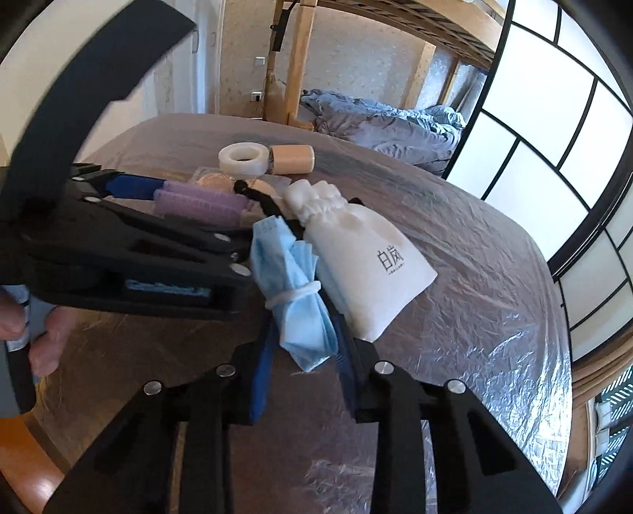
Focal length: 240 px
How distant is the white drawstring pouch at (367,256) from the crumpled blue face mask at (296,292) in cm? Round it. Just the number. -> 5
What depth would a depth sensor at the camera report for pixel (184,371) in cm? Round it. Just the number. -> 11
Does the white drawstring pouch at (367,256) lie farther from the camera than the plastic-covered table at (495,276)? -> no
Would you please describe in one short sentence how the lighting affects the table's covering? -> The light makes shiny reflections on the wrinkled plastic, especially toward the right side.
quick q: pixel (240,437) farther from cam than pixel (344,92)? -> no
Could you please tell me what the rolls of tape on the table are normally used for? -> Sticking or securing things
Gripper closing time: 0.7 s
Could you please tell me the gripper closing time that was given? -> 0.7 seconds
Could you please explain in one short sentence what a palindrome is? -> A palindrome is a word or phrase that reads the same forwards and backwards.
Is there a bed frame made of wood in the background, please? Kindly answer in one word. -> Yes
